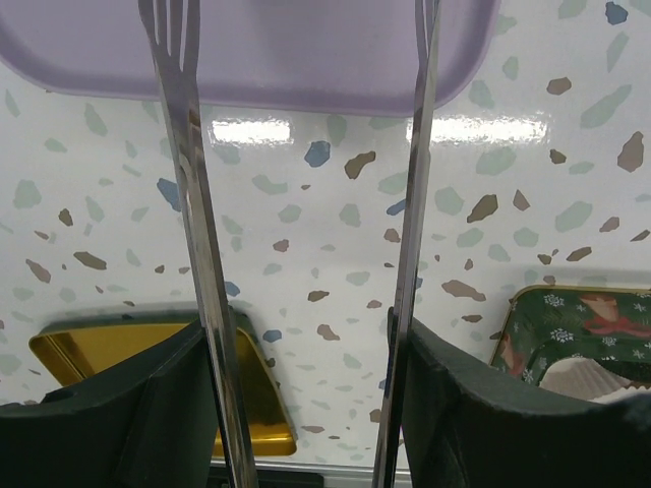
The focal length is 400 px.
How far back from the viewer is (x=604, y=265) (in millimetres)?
234

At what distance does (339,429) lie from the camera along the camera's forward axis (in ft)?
1.166

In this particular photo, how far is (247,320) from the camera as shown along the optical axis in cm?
28.1

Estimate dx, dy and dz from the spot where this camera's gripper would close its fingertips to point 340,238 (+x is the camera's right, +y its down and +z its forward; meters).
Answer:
(0.013, -0.030, 0.088)

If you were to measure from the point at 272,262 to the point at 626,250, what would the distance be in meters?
0.209

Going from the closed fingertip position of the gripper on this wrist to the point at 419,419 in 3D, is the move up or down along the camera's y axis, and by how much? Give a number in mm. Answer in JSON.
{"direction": "down", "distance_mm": 19}

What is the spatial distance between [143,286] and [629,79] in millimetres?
296

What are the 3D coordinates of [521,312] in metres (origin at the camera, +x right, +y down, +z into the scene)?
(0.116, 0.040, 0.242)

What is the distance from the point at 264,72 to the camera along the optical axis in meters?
0.182

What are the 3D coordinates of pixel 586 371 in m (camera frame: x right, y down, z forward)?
(0.173, 0.084, 0.266)

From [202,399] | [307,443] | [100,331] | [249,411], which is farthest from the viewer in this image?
[307,443]

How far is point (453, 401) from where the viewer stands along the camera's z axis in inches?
2.95

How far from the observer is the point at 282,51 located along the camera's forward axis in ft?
0.579

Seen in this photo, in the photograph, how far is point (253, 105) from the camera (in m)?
0.187

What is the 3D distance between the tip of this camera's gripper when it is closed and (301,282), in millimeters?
110

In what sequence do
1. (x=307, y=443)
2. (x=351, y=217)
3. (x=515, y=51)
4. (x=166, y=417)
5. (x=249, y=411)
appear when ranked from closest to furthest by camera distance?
(x=166, y=417) → (x=515, y=51) → (x=351, y=217) → (x=249, y=411) → (x=307, y=443)

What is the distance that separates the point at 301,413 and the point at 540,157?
0.273 meters

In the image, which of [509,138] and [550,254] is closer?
[509,138]

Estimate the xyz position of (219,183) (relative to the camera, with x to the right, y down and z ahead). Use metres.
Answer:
(-0.063, -0.035, 0.220)

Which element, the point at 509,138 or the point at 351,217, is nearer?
the point at 509,138

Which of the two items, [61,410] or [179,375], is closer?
[61,410]

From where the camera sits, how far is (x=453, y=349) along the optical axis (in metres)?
0.099

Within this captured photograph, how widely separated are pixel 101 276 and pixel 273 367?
14.0 centimetres

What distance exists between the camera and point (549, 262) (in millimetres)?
236

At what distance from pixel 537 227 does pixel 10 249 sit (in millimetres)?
330

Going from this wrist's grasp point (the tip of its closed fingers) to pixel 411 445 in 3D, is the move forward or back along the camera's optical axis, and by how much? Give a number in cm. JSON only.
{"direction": "back", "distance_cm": 3.9}

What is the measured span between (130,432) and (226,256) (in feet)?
0.603
